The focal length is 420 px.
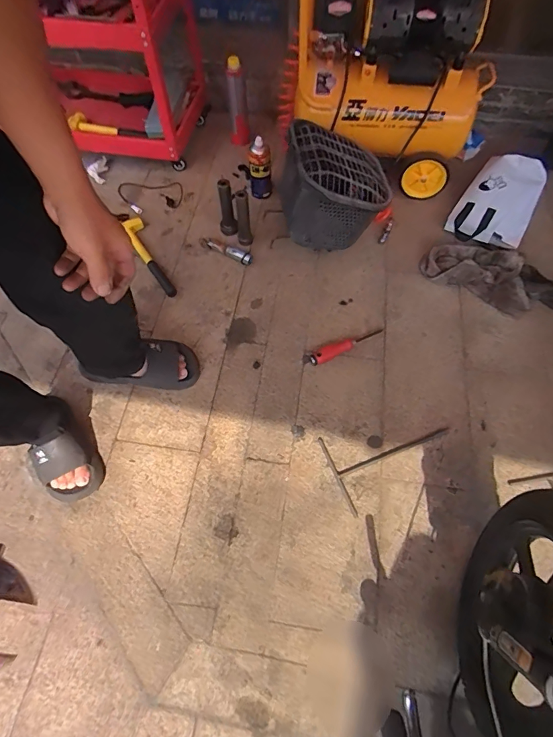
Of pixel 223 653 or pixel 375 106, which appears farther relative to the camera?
pixel 375 106

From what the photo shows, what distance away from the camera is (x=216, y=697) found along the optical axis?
72.4 cm

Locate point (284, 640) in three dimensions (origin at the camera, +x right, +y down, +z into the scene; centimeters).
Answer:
(1.5, 49.1, 76.4)

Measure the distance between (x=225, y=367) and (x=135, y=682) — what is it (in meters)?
0.636

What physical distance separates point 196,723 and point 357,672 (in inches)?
11.15

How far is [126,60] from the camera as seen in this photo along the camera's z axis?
1304mm

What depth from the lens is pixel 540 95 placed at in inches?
54.67

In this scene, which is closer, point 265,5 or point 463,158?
point 265,5

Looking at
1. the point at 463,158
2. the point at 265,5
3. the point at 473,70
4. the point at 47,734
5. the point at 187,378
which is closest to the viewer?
the point at 47,734

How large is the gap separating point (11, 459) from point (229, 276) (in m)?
0.681

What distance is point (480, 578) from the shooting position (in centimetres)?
69.6

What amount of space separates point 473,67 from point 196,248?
879 mm

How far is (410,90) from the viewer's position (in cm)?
113.9

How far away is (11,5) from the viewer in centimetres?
32.3

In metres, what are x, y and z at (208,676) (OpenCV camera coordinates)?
(-0.119, 0.537, 0.737)

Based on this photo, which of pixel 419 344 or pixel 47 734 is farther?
pixel 419 344

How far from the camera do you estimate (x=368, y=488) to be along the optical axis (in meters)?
0.900

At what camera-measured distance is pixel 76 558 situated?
0.829 metres

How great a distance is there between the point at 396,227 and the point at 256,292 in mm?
487

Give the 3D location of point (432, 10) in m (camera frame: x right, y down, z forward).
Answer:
(0.372, -0.854, 1.008)

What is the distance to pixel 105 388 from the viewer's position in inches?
39.51

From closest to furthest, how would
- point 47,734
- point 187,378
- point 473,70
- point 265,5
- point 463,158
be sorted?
point 47,734 < point 187,378 < point 473,70 < point 265,5 < point 463,158

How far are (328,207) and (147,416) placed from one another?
26.71 inches
